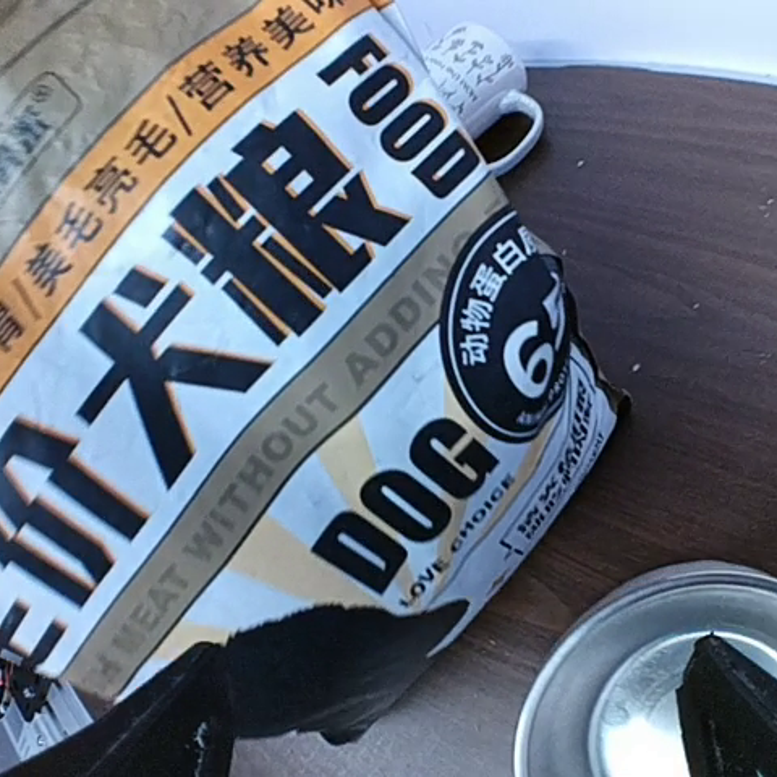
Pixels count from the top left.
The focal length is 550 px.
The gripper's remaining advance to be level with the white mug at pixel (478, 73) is 15 inches.
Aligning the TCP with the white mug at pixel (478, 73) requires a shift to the right.
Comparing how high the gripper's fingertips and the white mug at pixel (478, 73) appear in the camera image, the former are lower.
